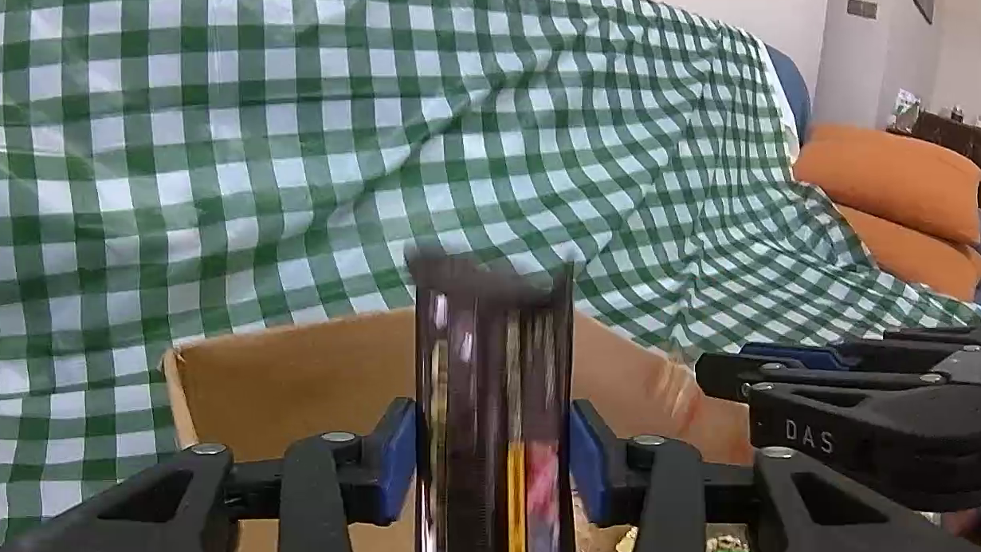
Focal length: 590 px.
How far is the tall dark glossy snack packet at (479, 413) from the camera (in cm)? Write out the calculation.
True size ≈ 3.4 cm
Edge pixels: (417, 415), (569, 412)
Apparent size = √((569 − 417)² + (415 − 412)²) = 152 px
Depth = focal length × true size / apparent size = 590 × 3.4 / 152 = 13.2 cm
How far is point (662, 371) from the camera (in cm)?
37.3
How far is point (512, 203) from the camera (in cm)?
73.6
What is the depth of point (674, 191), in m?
0.96
